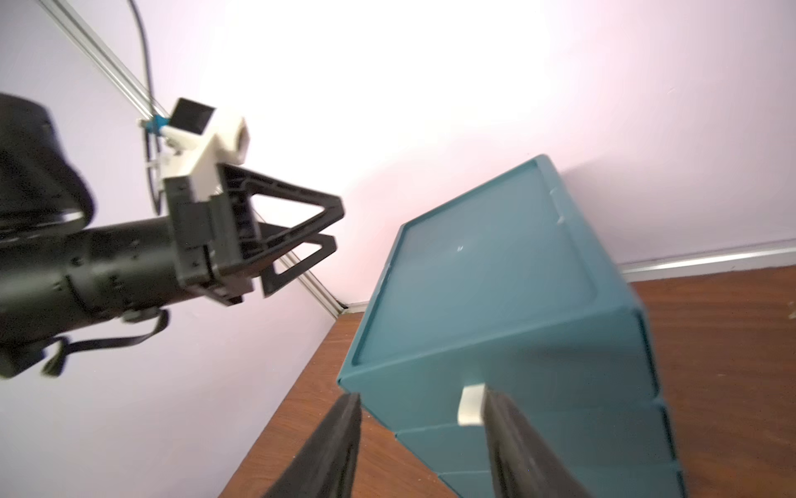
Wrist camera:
planar TCP move to the bottom drawer at pixel 624,478: 14.5cm right / 13.0cm down
the top drawer at pixel 560,379 distance from fingertips: 9.6cm
forward reach from the gripper tips to the bottom drawer at pixel 624,478: 4.6cm
